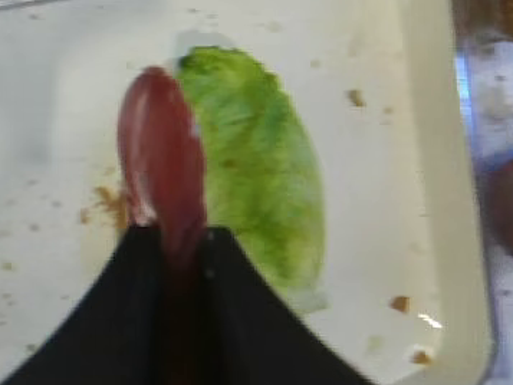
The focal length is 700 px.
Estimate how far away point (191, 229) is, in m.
0.114
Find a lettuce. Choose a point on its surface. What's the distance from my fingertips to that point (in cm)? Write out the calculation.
Where the fingertips would meet: at (180, 276), depth: about 12.1 cm
Lettuce: at (263, 184), depth: about 27.4 cm
Ahead = object depth - fingertip depth = 27.4 - 12.1 = 15.3 cm
Right of the fingertips: about 3.4 cm
Down from the fingertips: about -0.1 cm
Straight-line distance = sqrt(ahead^2 + right^2 + down^2) = sqrt(15.3^2 + 3.4^2 + (-0.1)^2) = 15.7 cm
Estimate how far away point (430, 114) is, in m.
0.336
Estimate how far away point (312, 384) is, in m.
0.071
